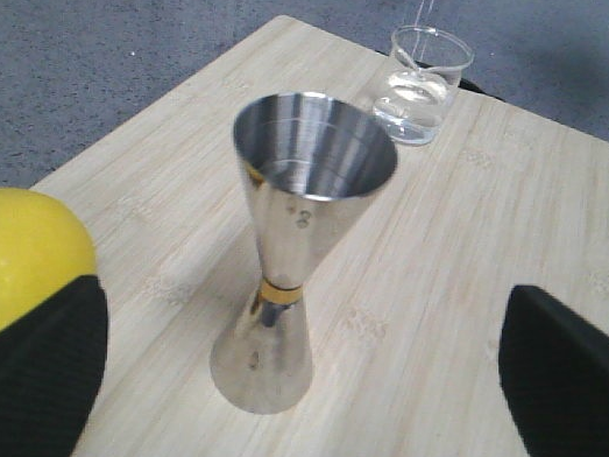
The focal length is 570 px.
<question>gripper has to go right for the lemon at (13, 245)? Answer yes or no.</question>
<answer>No</answer>
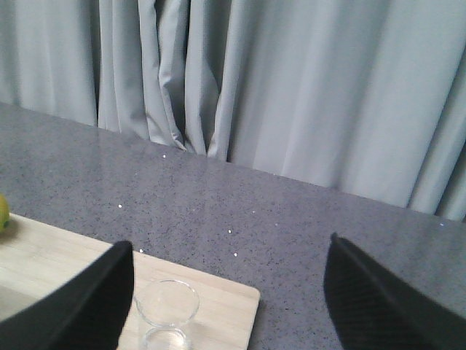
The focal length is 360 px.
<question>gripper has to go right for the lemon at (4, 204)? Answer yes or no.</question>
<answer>No</answer>
